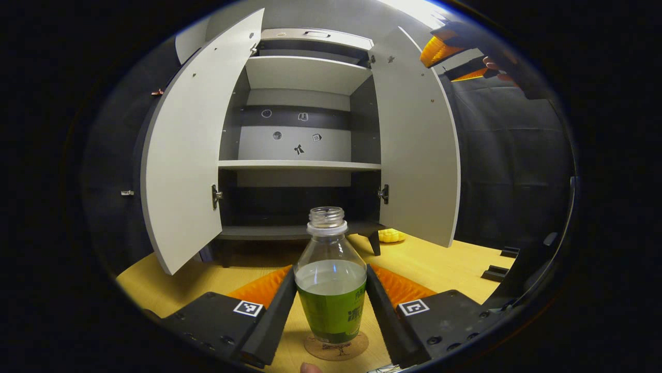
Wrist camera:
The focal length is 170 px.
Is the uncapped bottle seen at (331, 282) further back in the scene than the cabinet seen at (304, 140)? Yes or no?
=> No
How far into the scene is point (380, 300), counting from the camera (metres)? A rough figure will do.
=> From the viewpoint of this photo, point (380, 300) is 0.08 metres away.
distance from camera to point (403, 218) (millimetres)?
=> Point (403, 218) lies at roughly 388 millimetres from the camera.
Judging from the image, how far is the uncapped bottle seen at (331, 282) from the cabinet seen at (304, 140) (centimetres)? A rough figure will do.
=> As the crow flies, the uncapped bottle seen at (331, 282) to the cabinet seen at (304, 140) is 68 centimetres.
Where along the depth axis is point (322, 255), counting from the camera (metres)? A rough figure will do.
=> The distance between the lens and point (322, 255) is 0.12 metres.
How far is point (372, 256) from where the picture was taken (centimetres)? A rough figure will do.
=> Measured from the camera, point (372, 256) is 50 centimetres away.
